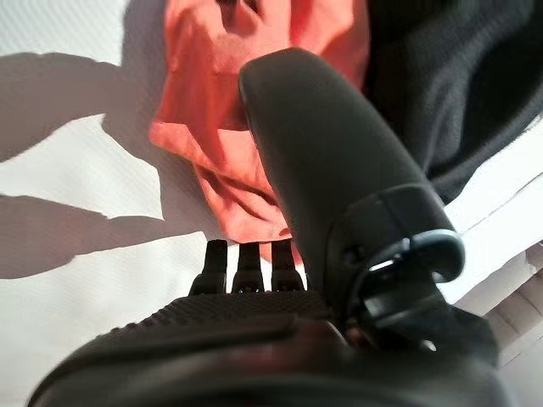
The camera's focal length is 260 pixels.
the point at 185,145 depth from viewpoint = 13.0 cm
